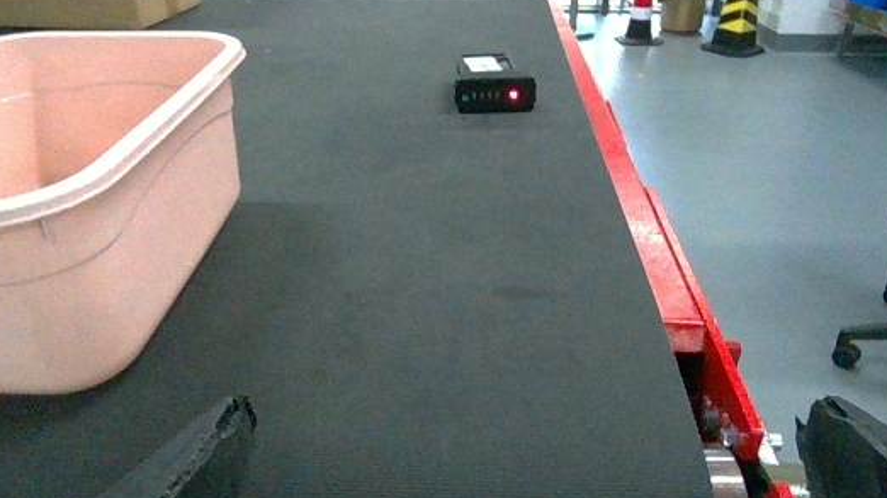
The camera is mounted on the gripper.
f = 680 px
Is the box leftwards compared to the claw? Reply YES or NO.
YES
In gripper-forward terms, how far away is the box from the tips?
21.2 centimetres
